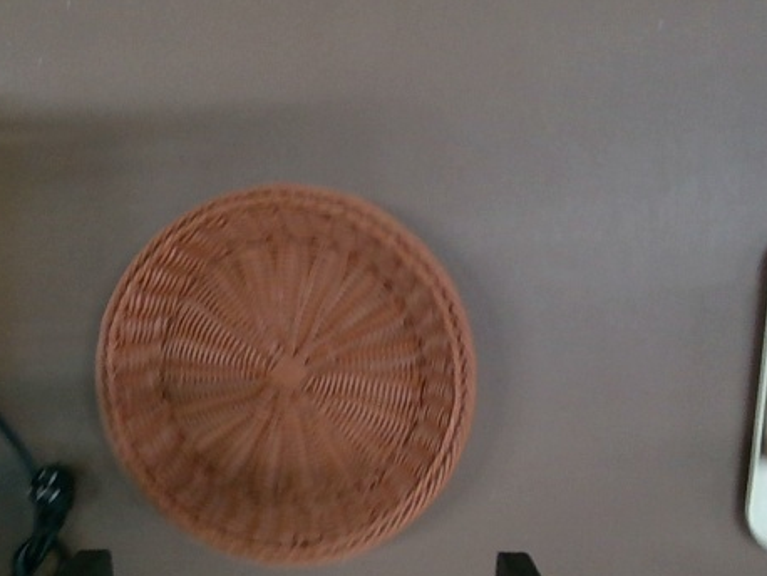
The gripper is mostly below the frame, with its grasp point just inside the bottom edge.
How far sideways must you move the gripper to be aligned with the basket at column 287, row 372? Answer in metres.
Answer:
0.044 m to the left, more or less.
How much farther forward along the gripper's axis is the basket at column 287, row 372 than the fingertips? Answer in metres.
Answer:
I'd say 0.374 m.
